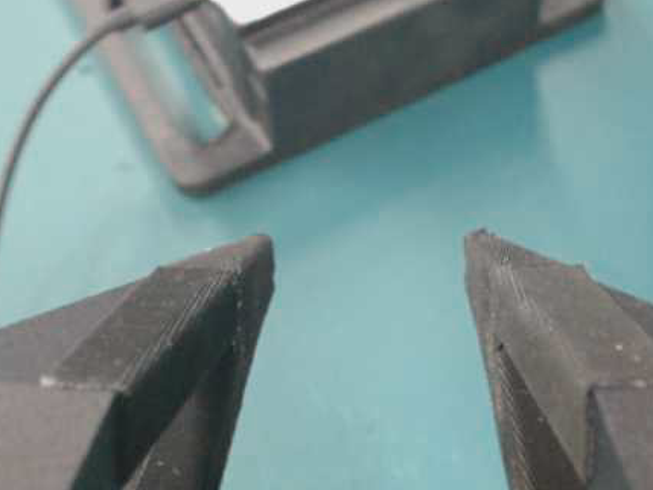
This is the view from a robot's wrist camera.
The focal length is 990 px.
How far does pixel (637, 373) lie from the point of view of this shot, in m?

0.088m

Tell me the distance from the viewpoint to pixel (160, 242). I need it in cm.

29.8cm

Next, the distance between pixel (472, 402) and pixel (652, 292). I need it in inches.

2.6in

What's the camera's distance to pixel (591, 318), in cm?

10.3cm

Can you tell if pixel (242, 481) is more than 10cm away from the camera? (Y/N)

Y

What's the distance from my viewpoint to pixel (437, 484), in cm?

26.2cm

